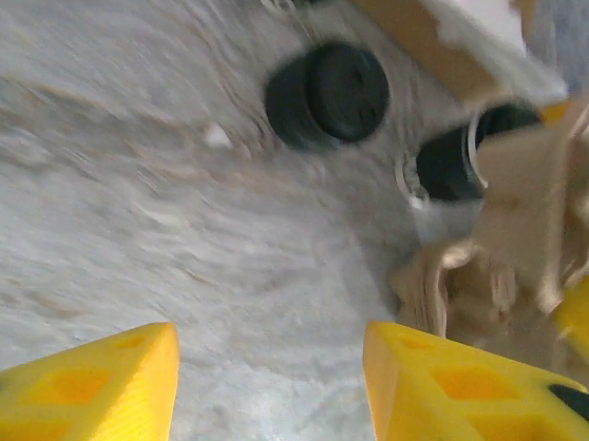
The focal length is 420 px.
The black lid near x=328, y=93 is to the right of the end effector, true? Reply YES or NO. YES
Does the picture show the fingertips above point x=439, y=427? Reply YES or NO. YES
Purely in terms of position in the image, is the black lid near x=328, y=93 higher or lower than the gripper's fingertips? higher
